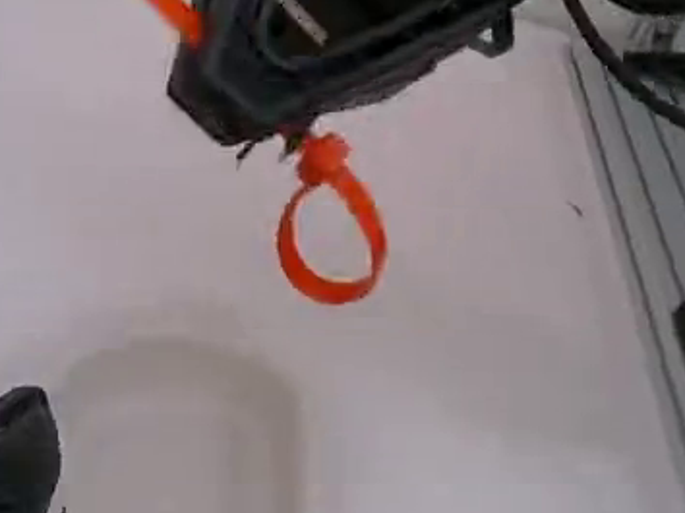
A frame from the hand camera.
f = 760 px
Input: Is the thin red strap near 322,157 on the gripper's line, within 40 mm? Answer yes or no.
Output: Yes
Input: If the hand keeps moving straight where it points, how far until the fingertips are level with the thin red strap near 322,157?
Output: 0.063 m
